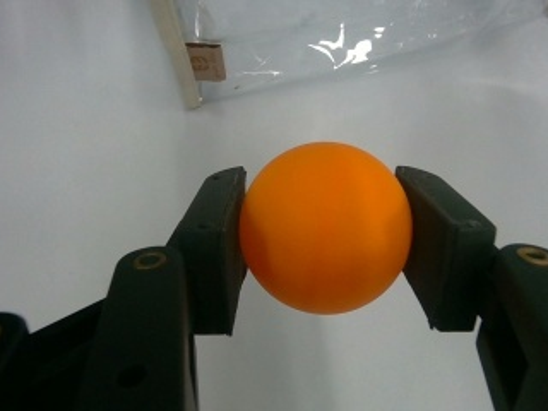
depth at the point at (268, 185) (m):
0.09
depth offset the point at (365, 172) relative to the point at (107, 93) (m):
-0.16
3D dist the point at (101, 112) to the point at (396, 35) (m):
0.20
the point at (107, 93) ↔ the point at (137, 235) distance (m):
0.10
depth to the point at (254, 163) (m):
0.24
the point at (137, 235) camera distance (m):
0.24
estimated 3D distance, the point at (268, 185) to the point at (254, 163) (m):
0.15
